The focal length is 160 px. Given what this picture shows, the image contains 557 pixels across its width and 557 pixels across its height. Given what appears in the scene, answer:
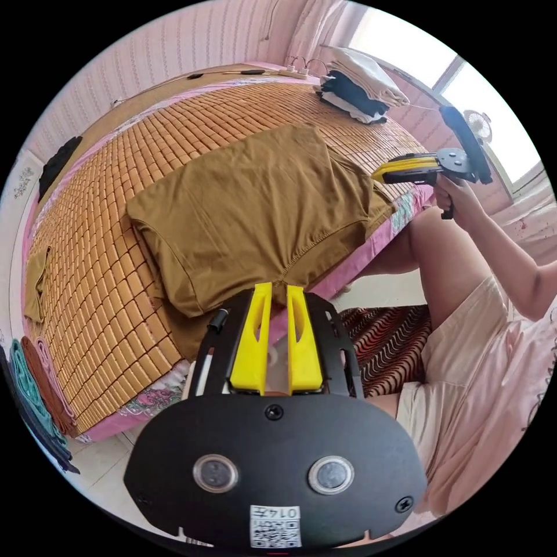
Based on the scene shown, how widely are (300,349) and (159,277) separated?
21.9 cm

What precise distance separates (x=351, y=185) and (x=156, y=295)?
0.381 meters

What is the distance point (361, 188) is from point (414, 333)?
1.089 ft

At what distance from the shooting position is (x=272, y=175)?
253 mm

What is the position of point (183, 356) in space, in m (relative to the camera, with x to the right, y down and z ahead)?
(-0.129, 0.096, 0.181)

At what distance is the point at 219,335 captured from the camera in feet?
0.254

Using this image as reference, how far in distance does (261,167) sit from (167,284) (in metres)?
0.249

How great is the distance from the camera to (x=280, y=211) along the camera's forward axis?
0.240 meters

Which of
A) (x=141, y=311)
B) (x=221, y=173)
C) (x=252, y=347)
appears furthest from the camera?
(x=221, y=173)

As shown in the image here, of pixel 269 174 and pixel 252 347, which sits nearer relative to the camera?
pixel 252 347

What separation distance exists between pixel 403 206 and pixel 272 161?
1.080 feet

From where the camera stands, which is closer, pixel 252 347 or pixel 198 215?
pixel 252 347

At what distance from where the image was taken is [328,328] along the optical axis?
0.278 feet

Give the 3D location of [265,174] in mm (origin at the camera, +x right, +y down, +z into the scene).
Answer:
(-28, -191, 251)

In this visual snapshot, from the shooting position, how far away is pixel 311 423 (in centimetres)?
4.2

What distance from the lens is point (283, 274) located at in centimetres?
22.2

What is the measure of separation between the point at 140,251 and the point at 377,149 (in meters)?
0.651

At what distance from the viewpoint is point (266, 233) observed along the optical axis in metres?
0.229

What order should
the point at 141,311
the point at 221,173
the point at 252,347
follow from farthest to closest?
1. the point at 221,173
2. the point at 141,311
3. the point at 252,347

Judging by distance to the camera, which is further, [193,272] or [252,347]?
[193,272]

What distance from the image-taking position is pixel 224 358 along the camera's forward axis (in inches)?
2.65

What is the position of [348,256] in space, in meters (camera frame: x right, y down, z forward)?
(0.112, -0.044, 0.258)

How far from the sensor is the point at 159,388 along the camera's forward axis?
0.172 metres
